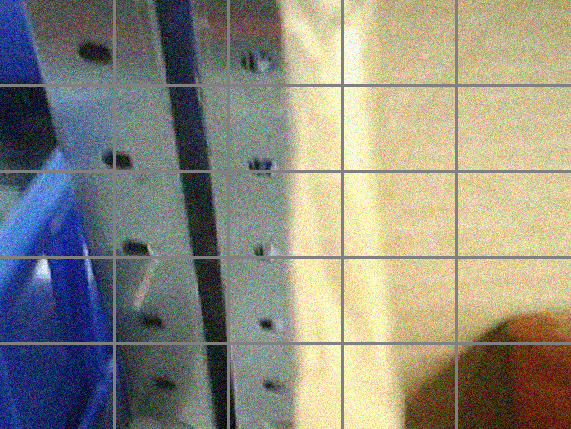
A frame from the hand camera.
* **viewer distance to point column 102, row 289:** 0.36 m.
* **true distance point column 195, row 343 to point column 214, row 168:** 0.10 m.
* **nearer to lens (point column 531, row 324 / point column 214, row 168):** Point column 531, row 324.
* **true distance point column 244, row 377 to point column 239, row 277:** 0.07 m.
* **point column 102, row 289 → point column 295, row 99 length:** 0.31 m.
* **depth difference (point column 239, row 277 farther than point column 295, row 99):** 0.29 m.
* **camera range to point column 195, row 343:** 0.38 m.
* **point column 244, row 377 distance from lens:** 0.40 m.
